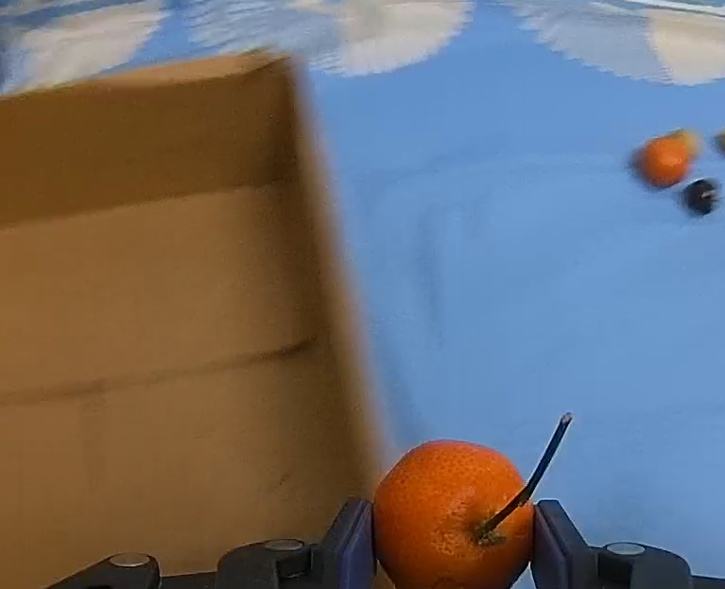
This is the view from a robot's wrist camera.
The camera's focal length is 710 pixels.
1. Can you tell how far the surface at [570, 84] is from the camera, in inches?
About 23 in
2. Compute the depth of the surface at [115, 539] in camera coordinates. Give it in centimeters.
About 33 cm
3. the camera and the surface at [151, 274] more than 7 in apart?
Yes
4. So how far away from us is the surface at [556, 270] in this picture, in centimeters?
About 46 cm
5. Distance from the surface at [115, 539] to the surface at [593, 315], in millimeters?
About 318 mm
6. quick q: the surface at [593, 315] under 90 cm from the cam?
Yes
